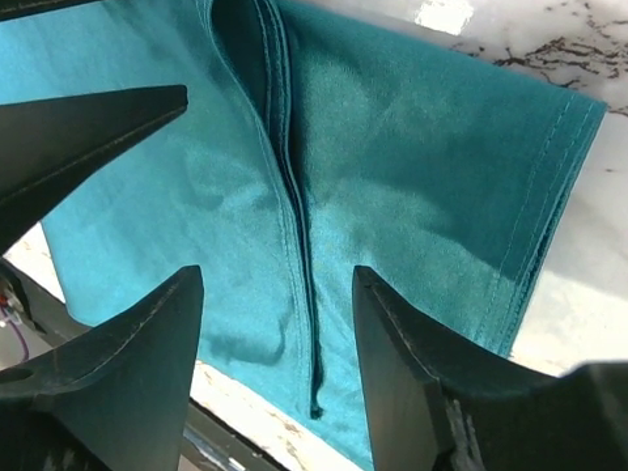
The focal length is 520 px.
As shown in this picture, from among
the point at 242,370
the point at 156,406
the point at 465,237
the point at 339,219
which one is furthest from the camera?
the point at 242,370

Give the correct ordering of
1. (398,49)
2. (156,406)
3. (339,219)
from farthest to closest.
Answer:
(339,219)
(398,49)
(156,406)

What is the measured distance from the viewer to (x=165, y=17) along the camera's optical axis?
0.167 m

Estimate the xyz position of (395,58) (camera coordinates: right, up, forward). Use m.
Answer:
(0.021, 0.045, 0.129)

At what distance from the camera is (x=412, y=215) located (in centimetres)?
15.7

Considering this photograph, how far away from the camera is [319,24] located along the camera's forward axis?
0.445ft

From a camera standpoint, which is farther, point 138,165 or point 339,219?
point 138,165

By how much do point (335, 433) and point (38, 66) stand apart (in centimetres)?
23.7

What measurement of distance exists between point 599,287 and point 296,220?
99mm

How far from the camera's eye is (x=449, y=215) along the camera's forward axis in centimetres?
14.8

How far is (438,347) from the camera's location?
8.9cm

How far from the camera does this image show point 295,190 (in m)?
0.183

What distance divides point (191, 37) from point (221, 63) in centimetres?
1.4

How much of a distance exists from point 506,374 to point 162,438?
0.222 ft

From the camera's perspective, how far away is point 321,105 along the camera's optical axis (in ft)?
0.511

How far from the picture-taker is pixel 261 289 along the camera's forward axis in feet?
0.778

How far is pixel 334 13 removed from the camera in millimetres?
133

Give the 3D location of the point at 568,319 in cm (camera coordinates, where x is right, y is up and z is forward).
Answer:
(7.4, -2.4, 15.1)

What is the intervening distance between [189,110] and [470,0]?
0.113 meters

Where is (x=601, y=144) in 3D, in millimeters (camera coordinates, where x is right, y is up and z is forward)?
(65, 21, 117)

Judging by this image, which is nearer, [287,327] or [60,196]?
[60,196]

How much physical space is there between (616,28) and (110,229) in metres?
0.269

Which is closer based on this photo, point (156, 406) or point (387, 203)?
point (156, 406)
